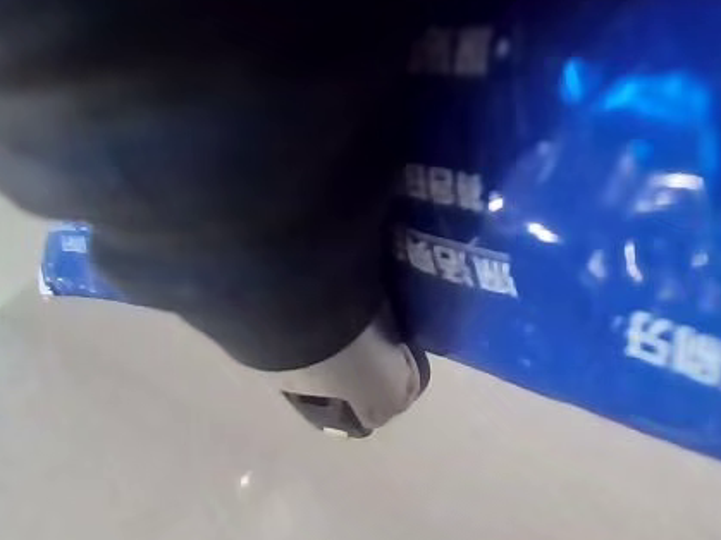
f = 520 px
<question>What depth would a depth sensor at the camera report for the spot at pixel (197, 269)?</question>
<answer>7.0 cm</answer>
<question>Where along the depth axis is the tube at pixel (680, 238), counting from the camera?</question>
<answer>5.4 cm</answer>
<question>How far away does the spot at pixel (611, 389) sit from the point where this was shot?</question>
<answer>6.7 cm</answer>
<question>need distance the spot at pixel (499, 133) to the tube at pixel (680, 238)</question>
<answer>2.4 cm</answer>
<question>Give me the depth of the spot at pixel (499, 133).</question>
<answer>6.3 cm</answer>
